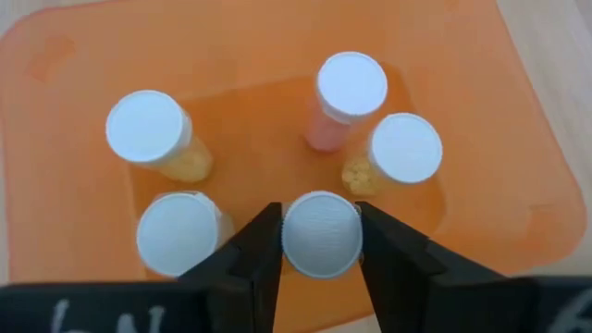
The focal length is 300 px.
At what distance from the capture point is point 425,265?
0.211ft

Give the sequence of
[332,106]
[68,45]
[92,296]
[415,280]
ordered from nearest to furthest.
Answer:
1. [92,296]
2. [415,280]
3. [332,106]
4. [68,45]

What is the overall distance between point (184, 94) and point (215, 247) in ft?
0.367

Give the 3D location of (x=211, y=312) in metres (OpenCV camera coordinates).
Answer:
(-0.010, 0.017, 0.035)

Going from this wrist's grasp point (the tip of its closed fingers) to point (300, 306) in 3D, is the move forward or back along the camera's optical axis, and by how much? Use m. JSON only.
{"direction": "forward", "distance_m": 0.046}

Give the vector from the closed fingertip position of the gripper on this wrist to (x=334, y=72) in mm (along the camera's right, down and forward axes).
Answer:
(4, -54, 4)

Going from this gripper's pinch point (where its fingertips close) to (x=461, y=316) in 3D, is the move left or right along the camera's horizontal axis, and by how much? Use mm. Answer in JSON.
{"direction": "right", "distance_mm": 19}

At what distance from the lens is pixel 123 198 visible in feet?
0.531

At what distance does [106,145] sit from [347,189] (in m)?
0.138

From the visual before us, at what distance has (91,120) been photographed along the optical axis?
0.171 m

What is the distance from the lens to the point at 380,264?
0.084 m

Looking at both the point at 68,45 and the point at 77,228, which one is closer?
the point at 77,228

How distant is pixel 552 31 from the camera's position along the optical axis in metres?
0.205

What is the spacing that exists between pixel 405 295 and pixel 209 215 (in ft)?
0.211

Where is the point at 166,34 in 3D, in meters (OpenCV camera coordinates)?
(-0.082, -0.083, 0.186)

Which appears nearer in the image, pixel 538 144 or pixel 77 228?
pixel 77 228

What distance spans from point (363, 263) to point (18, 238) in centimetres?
17.6

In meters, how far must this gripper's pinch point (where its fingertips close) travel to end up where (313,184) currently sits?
0.062

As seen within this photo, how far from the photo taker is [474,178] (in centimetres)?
17.8

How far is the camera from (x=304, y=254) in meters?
0.102

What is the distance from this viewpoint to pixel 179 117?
108mm

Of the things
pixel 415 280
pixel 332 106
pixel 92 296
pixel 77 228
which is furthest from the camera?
pixel 77 228

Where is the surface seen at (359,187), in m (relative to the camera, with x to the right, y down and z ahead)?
(0.033, 0.010, 0.155)

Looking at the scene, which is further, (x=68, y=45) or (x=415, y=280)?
(x=68, y=45)

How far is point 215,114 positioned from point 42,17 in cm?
12.6

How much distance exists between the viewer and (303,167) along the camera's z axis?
0.172m
